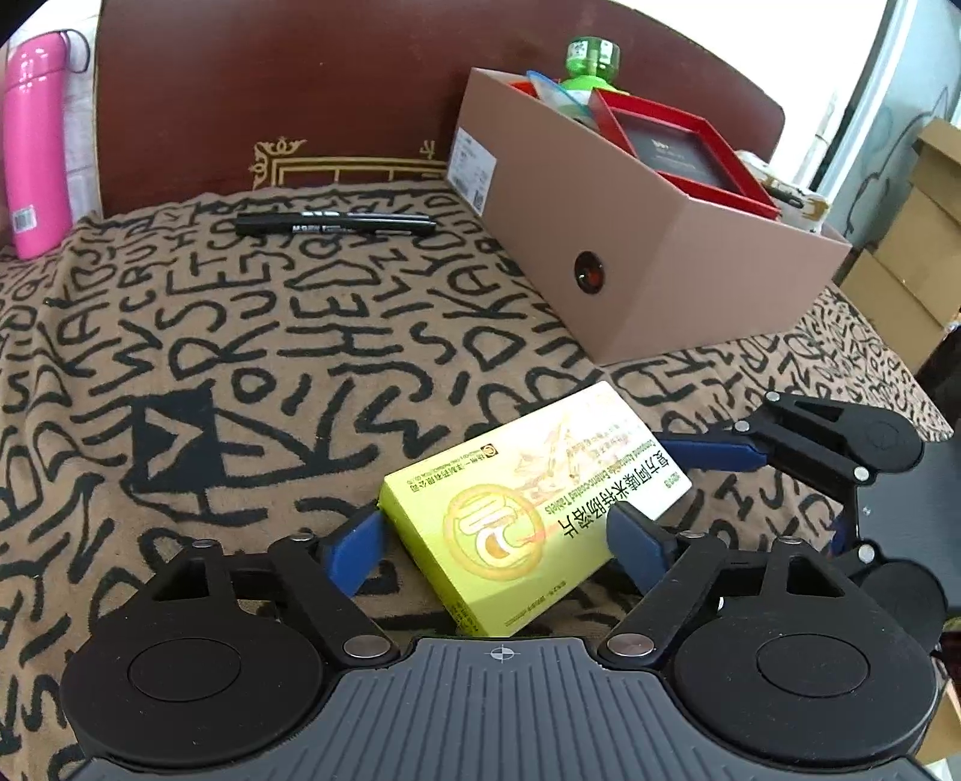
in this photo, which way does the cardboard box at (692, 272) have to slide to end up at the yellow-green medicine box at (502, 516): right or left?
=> left
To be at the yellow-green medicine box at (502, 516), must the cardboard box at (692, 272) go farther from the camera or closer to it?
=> closer
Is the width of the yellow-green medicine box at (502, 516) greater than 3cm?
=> yes
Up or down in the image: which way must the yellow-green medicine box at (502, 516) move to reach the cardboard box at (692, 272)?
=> up
